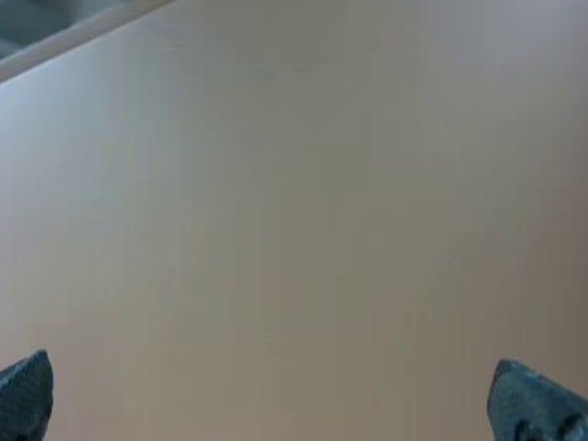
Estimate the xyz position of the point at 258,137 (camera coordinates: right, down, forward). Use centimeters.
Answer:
(-4.9, -11.2, 61.2)

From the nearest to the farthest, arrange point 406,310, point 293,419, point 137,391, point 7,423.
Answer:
point 7,423
point 406,310
point 293,419
point 137,391

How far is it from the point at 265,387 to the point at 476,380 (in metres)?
0.280

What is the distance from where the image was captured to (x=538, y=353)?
1.868 feet

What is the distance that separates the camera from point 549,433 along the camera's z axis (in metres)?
0.078

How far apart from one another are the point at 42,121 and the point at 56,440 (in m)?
0.521

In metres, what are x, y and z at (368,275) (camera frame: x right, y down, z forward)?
(0.097, 0.071, 0.602)

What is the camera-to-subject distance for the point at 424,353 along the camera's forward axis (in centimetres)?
59.8

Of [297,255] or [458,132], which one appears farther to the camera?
[297,255]

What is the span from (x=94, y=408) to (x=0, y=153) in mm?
430

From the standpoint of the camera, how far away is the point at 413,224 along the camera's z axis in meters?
0.586

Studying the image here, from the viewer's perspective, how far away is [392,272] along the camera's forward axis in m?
0.596

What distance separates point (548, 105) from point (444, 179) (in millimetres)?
143

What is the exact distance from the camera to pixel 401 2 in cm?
56.3

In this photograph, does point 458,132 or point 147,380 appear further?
point 147,380

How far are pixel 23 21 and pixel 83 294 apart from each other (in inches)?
35.35

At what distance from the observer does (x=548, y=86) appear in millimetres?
542

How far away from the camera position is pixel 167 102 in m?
0.630

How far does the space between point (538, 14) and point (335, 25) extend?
0.775 feet

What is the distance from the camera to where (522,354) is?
57.3 cm

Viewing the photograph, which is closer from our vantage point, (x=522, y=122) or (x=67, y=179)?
(x=522, y=122)

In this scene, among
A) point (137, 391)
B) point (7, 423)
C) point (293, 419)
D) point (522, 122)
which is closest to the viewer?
point (7, 423)

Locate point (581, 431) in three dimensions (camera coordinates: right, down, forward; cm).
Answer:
(4.4, 3.2, 7.1)
